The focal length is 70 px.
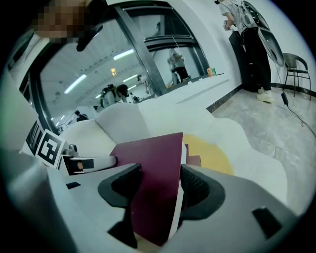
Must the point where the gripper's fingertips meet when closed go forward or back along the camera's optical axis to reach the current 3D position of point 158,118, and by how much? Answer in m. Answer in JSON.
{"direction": "forward", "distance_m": 0.278}

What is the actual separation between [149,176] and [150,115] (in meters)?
0.333

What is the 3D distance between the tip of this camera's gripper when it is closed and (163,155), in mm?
20

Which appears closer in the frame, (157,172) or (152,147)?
(157,172)

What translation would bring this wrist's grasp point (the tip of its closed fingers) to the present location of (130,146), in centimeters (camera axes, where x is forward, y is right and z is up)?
(3.3, -5.0, 1.7)

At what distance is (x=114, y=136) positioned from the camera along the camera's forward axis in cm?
33.0

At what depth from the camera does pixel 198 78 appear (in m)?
0.938

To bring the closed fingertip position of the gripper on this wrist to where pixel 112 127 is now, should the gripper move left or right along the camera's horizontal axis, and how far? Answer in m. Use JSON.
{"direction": "left", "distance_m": 0.230}

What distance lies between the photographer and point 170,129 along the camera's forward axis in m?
0.361

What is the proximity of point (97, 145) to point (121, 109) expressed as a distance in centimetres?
22.3

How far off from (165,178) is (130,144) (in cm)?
9.8

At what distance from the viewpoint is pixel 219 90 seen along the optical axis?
746 mm

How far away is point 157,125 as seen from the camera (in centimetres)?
38.0

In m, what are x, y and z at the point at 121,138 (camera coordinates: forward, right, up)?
(0.339, -0.188, -0.050)

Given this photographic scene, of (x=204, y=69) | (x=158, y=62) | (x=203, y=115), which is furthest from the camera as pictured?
(x=158, y=62)

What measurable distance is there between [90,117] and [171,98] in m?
6.935

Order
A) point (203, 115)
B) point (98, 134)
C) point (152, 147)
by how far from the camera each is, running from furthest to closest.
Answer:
1. point (203, 115)
2. point (98, 134)
3. point (152, 147)

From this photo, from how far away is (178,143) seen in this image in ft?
0.331

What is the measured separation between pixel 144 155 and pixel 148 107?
34.1 centimetres

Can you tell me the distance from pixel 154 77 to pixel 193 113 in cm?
61.6

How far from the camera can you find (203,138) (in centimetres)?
28.3

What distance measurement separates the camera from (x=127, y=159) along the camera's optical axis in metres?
0.124

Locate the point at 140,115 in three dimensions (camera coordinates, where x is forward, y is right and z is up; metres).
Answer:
(0.398, -0.107, 0.068)

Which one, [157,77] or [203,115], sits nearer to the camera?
[203,115]

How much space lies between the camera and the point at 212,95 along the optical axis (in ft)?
2.361

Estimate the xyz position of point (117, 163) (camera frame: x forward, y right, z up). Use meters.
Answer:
(0.136, -0.090, -0.076)
